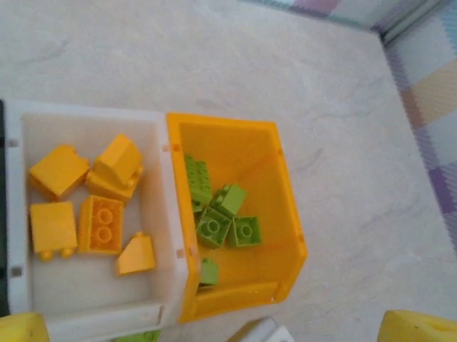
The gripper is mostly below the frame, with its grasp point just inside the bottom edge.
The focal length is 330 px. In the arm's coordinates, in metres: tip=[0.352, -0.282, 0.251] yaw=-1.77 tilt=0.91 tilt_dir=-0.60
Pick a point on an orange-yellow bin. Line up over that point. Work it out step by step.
Orange-yellow bin: pixel (235, 290)
Going straight down, the gripper lands at: (100, 328)
Gap right in the picture ≈ 0.115 m
Gap up in the picture ≈ 0.032 m
Picture right, in the arm's axes = (cos(yaw), sin(yaw)) = (cos(-1.77), sin(-1.77)) = (-0.198, -0.980)
Picture up, in the arm's axes = (-sin(yaw), cos(yaw)) = (0.980, -0.198)
Move = gap right · picture right + gap up · picture up = 0.115 · (-0.198, -0.980) + 0.032 · (0.980, -0.198) = (0.009, -0.119) m
Target = tip + move = (0.352, -0.282) + (0.009, -0.119) = (0.361, -0.401) m
Distance to move = √(0.009² + (-0.119)²) = 0.119 m
Lined up to begin with (within 0.02 m)? 0.119 ≥ 0.02, so no
